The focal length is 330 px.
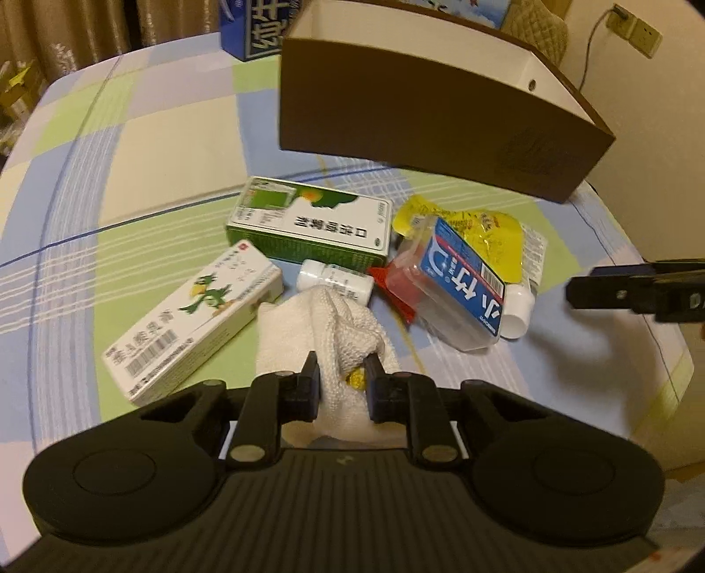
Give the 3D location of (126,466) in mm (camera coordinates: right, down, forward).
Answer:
(-43, 37, 47)

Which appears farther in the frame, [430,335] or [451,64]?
[451,64]

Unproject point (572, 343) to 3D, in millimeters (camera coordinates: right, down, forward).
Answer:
(201, 56, 236)

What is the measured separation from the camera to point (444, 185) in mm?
311

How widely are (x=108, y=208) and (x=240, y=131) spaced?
157 mm

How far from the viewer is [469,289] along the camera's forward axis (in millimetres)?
194

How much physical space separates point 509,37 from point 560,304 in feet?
1.32

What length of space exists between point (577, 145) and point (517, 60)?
244mm

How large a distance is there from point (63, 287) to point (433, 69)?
350 millimetres

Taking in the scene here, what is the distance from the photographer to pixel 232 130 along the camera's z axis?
0.31 meters

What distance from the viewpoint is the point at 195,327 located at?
178 mm

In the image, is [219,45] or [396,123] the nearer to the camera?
[396,123]

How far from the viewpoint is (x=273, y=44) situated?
39.8 cm

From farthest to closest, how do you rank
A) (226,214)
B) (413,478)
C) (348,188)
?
(348,188) > (226,214) > (413,478)

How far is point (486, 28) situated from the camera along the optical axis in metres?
0.34

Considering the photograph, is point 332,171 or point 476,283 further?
point 332,171

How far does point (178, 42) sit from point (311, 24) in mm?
288

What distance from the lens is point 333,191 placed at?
0.802ft

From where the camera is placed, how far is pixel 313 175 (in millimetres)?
290

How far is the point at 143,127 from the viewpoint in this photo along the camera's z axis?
299mm

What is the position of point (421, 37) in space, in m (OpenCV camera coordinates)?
(0.112, -0.354, 0.375)

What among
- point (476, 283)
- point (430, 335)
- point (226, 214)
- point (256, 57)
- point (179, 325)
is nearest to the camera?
point (179, 325)

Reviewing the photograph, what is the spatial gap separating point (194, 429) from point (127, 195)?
27.4cm
